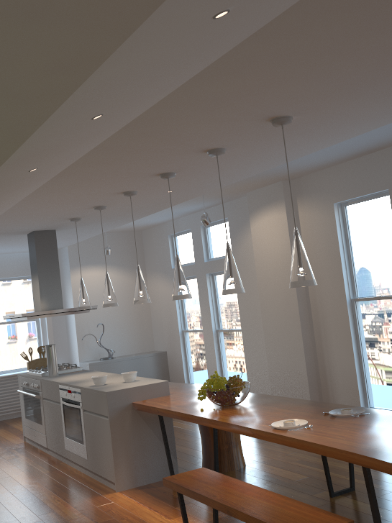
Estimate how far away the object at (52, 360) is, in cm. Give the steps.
Edge pixels: (50, 344), (53, 376)
True size ≈ 36.3 cm
Size in the image = √((53 - 50)² + (376 - 344)²) = 32 px
Focal length ≈ 640 px
Distance = focal length · true size / size in the image = 640 · 36.3 / 32 = 726.0 cm
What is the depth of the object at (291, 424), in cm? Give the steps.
Edge pixels: (271, 425), (308, 422)
True size ≈ 22.8 cm
Size in the image = √((308 - 271)² + (425 - 422)²) = 37 px
Distance = focal length · true size / size in the image = 640 · 22.8 / 37 = 394.4 cm
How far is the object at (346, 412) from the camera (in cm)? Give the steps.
Edge pixels: (328, 412), (368, 412)
True size ≈ 25.3 cm
Size in the image = 368 - 328 = 40 px
Distance = focal length · true size / size in the image = 640 · 25.3 / 40 = 404.8 cm
